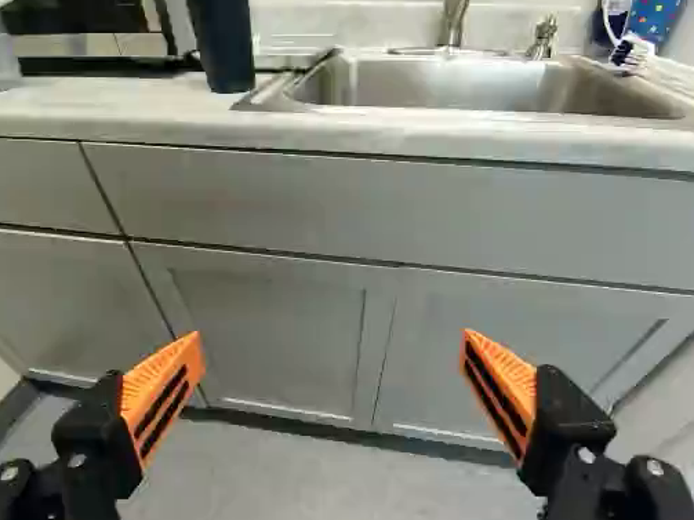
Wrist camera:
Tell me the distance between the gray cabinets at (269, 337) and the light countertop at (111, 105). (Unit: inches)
16.4in
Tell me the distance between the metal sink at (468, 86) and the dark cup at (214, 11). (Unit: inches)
21.4in
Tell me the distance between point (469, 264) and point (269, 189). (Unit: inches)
11.1in
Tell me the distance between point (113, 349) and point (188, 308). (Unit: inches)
10.3in
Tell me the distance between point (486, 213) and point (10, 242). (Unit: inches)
29.0in
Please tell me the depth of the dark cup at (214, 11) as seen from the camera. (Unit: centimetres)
42.1cm
